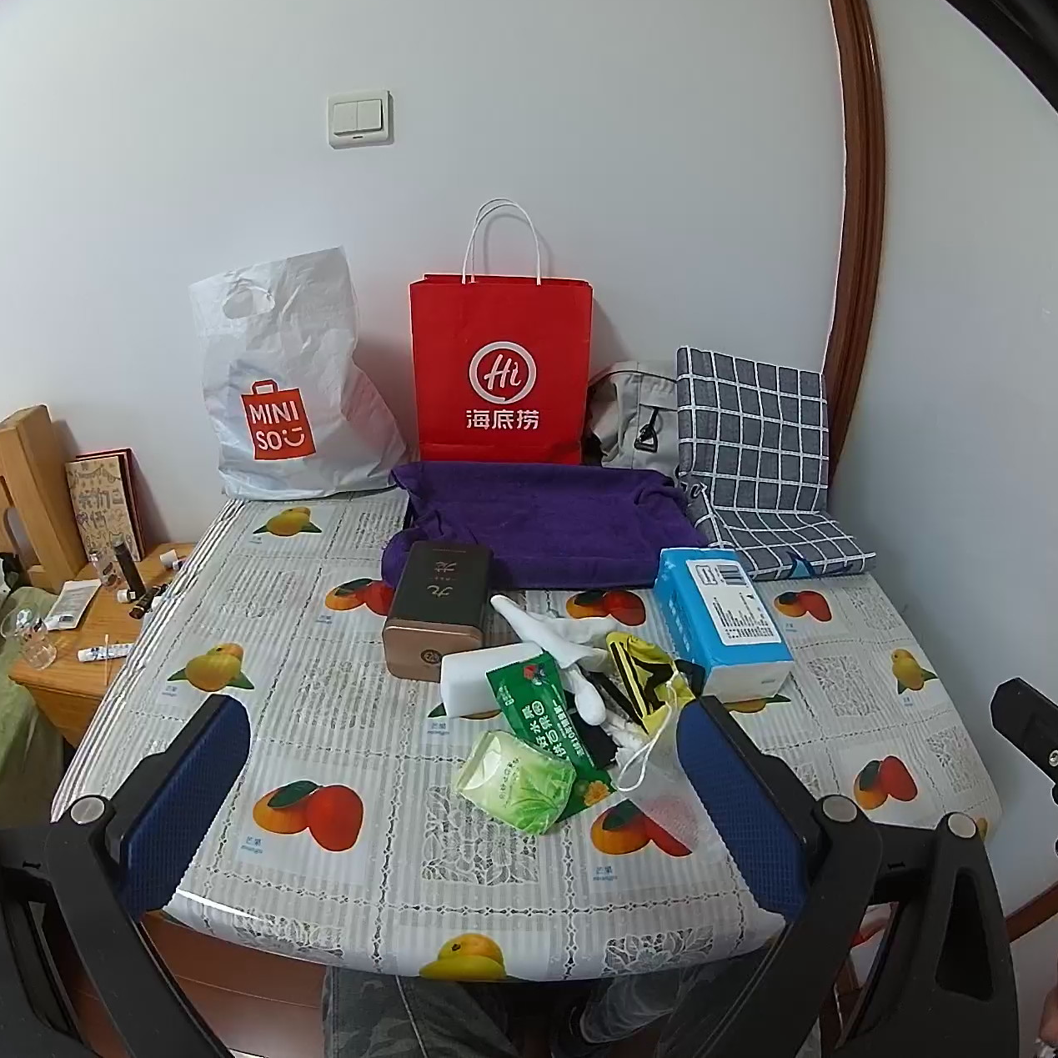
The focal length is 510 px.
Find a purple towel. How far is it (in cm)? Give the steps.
Position in the image: (554, 525)
Opposite edges: (409, 523), (695, 531)
Size in the image = √((695 - 409)² + (531 - 523)²) = 286 px
Real size ≈ 33.9 cm
Depth = focal length × real size / size in the image = 510 × 33.9 / 286 = 60.5 cm
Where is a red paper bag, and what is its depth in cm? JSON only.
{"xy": [498, 344], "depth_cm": 60.7}
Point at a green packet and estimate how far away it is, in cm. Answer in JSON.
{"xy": [530, 694], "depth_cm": 37.8}
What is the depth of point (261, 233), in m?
0.61
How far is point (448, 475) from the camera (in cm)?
67.4
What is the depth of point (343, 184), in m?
0.57
